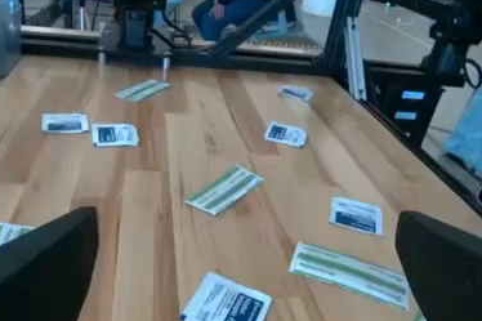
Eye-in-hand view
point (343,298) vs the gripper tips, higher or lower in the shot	Lower.
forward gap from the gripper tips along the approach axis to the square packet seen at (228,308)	13.6 cm.
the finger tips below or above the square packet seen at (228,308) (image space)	Above.
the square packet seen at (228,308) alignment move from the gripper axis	Left 0.3 cm, then down 13.7 cm.
